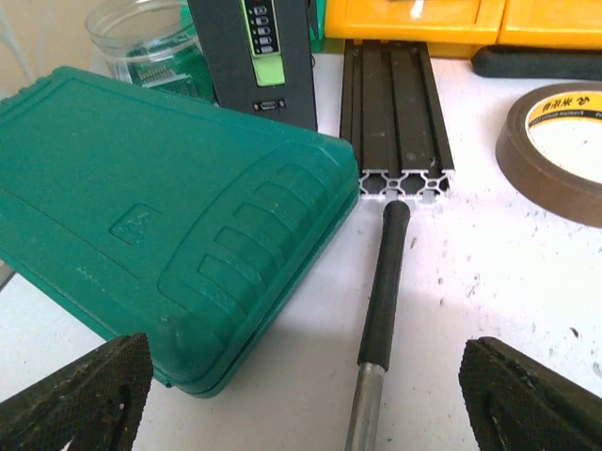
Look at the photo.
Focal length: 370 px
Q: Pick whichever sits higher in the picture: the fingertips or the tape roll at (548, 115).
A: the tape roll at (548, 115)
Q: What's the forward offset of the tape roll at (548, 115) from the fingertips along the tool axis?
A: ~0.161m
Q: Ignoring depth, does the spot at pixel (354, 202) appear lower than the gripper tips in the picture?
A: no
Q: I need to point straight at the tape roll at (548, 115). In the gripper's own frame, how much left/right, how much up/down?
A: 0.146m right, 0.039m up
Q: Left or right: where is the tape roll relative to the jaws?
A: right
